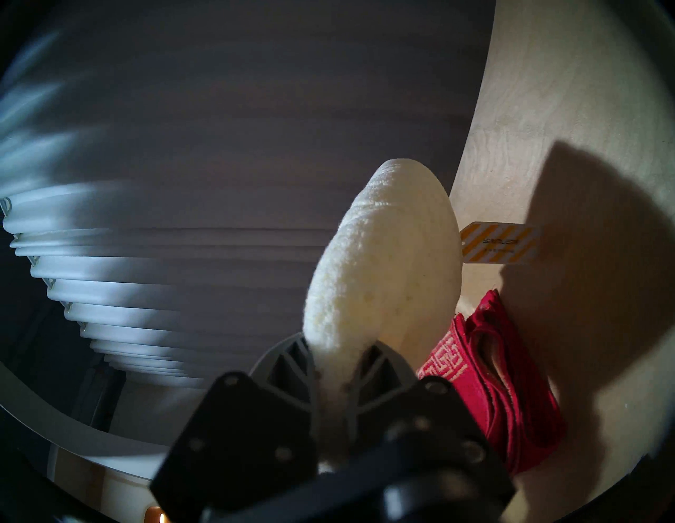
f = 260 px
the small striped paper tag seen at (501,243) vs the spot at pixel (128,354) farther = The spot at pixel (128,354).
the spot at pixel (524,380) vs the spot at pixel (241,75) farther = The spot at pixel (241,75).
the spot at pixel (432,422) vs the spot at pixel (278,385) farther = The spot at pixel (278,385).
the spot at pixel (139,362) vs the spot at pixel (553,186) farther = The spot at pixel (139,362).
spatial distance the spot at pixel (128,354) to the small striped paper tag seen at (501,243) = 251 centimetres.
